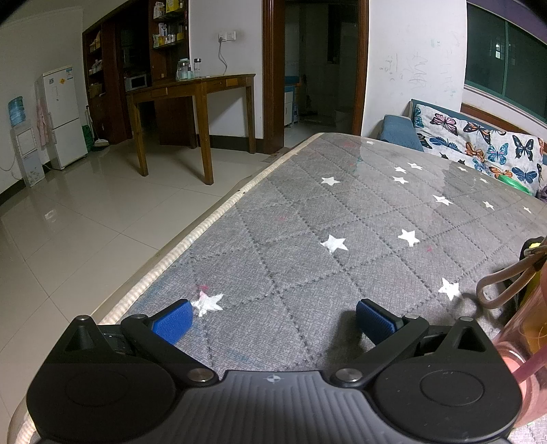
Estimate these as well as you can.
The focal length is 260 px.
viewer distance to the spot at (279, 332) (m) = 0.14
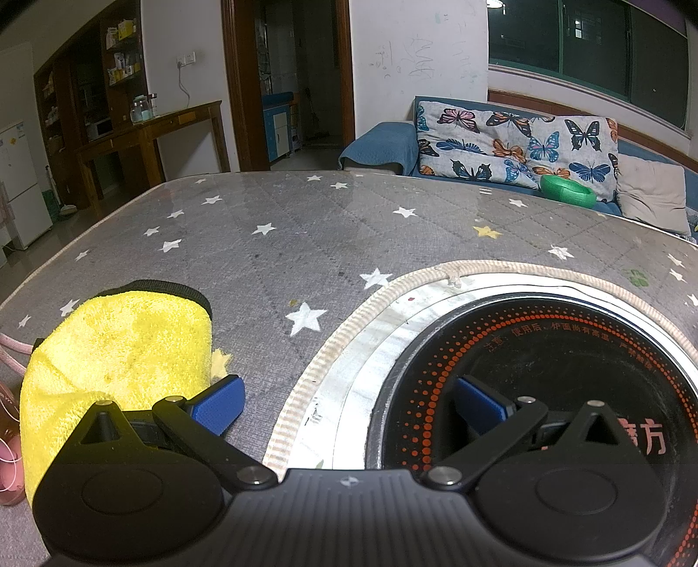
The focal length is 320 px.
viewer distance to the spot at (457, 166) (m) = 1.30
